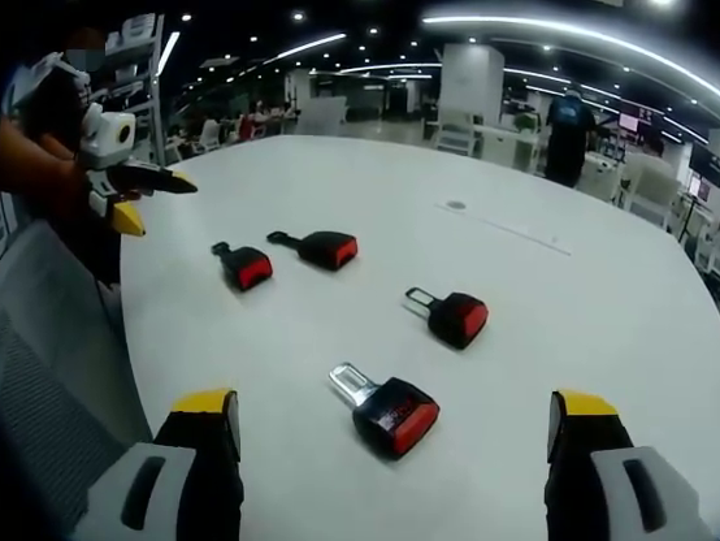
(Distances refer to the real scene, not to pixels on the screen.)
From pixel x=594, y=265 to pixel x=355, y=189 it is 567 millimetres.
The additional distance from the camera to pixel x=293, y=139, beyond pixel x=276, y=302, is 1227 millimetres.
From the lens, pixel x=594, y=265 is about 367 millimetres away.
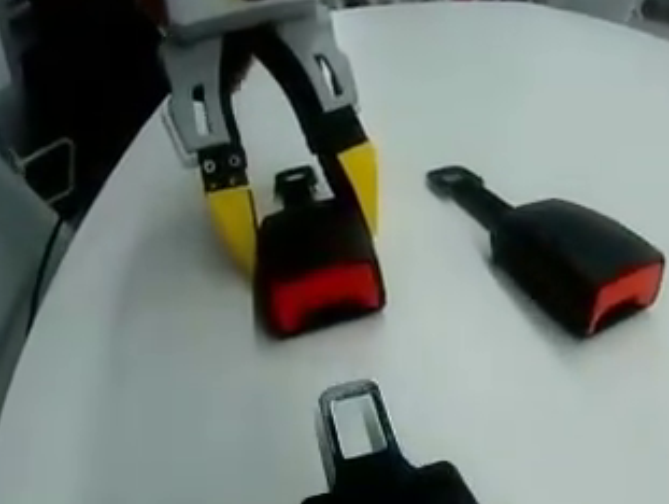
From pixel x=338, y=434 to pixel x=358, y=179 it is 136 millimetres.
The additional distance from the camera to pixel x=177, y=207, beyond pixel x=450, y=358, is 151 millimetres.
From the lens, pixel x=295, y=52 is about 224 millimetres away.
